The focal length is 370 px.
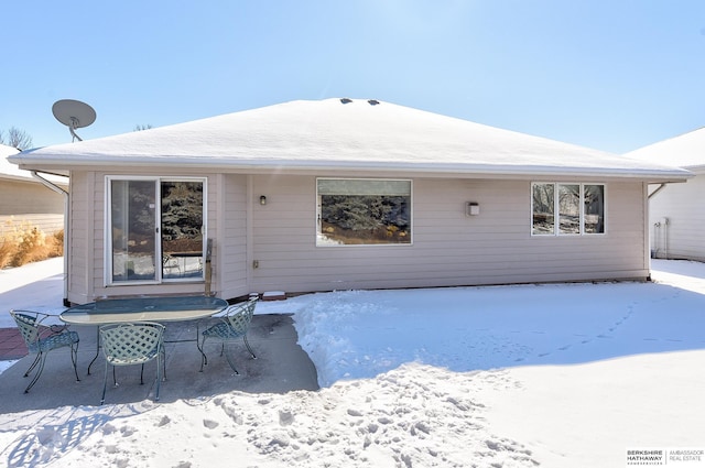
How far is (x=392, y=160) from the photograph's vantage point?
641 cm

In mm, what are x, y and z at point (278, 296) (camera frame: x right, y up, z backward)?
(-1286, -1086, -6457)

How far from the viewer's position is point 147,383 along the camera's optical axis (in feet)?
11.0

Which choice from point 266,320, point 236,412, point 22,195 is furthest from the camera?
point 22,195

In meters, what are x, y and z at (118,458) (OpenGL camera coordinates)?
(-1.38, -1.32, -2.20)

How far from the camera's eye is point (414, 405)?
2.79 metres

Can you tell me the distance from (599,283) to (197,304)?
26.0 feet

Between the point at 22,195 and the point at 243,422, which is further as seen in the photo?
the point at 22,195

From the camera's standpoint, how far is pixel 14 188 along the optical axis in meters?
11.6

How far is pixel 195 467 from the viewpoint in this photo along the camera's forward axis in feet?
7.06

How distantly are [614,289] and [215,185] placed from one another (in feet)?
25.2

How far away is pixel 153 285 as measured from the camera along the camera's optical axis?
19.9ft

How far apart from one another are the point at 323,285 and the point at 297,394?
377 centimetres

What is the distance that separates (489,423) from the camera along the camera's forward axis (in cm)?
254

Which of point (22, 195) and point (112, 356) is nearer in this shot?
point (112, 356)

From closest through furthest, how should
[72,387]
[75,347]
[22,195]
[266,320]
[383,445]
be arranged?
[383,445]
[72,387]
[75,347]
[266,320]
[22,195]

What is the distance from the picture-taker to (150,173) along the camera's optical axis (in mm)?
5852

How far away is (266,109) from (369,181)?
14.1ft

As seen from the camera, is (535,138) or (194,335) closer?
(194,335)

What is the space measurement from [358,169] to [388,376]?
12.2 ft

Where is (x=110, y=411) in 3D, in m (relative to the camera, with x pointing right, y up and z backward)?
(-1.83, -1.35, -2.83)

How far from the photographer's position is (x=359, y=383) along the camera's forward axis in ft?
10.6

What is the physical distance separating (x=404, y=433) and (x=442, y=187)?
5.50 meters
